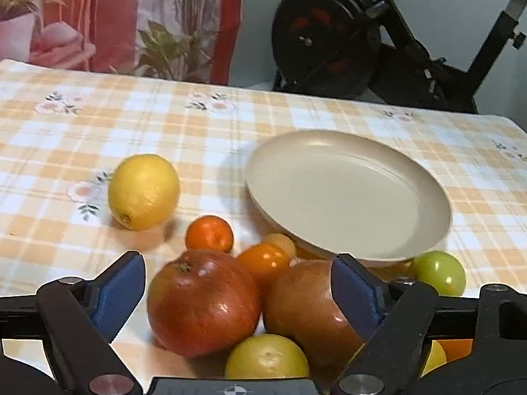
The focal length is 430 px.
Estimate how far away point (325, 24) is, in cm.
145.0
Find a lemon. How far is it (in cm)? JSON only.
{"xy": [145, 189], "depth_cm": 30.5}
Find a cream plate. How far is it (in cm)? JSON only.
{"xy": [341, 192], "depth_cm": 40.0}
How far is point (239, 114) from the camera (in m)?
0.523
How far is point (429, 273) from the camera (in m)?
0.270
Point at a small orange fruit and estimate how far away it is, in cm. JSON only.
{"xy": [208, 232], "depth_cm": 29.7}
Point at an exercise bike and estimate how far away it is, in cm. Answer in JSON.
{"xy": [331, 51], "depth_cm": 146.4}
